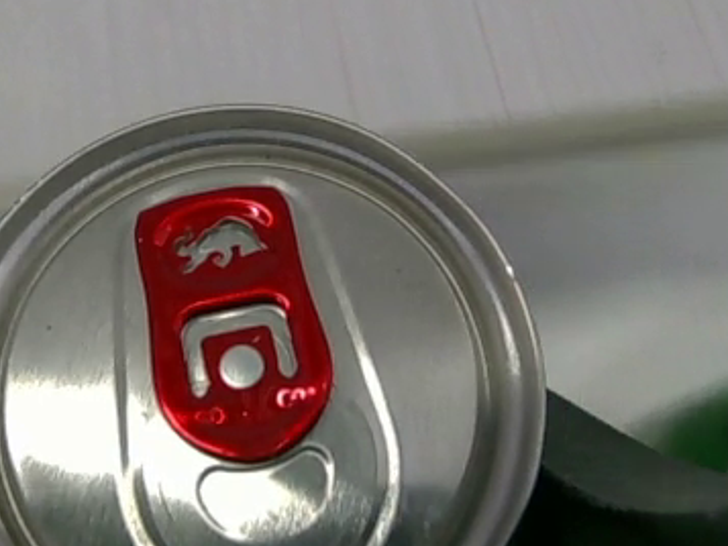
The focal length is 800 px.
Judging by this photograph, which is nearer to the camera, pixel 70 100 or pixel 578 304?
pixel 70 100

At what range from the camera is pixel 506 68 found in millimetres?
189

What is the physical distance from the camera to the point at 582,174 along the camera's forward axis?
25.6 centimetres

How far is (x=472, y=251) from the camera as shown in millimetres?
76

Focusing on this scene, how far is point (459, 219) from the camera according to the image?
7.7 centimetres

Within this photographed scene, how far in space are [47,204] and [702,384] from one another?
21.0 centimetres

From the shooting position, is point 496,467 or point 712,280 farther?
point 712,280

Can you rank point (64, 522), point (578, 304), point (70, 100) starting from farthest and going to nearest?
1. point (578, 304)
2. point (70, 100)
3. point (64, 522)

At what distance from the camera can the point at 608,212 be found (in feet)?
0.828

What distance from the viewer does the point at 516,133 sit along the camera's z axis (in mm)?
188

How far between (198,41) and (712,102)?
12.3 cm

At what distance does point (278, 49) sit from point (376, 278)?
0.122 metres

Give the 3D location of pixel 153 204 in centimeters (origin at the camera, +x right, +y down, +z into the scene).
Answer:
(-2.1, -0.7, 7.7)

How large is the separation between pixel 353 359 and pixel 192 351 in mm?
15

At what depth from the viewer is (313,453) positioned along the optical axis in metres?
0.071

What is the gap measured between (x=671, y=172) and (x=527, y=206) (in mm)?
50

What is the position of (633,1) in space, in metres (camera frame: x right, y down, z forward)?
(0.067, -0.068, 0.200)

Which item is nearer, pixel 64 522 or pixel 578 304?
pixel 64 522

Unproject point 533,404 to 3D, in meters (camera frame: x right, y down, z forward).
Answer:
(0.015, 0.012, 0.075)

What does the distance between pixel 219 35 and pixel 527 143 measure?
3.05 inches

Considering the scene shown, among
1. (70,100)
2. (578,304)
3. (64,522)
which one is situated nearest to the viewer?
(64,522)

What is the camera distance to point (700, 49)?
0.197 metres

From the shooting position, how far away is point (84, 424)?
0.070 metres
